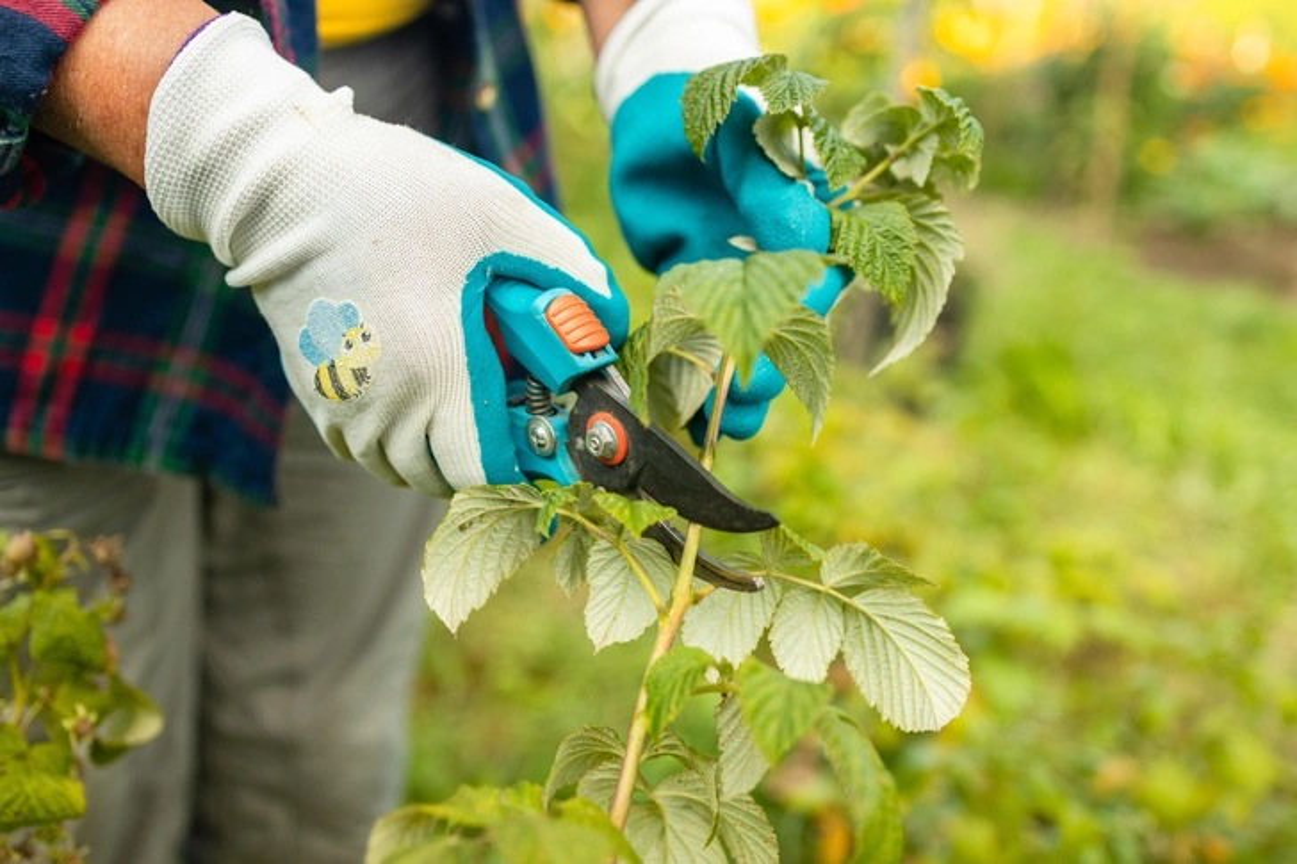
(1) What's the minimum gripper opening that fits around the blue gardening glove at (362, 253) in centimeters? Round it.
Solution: 10
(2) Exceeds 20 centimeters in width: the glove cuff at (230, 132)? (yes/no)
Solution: no
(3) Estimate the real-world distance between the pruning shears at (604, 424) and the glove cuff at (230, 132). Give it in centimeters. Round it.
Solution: 18
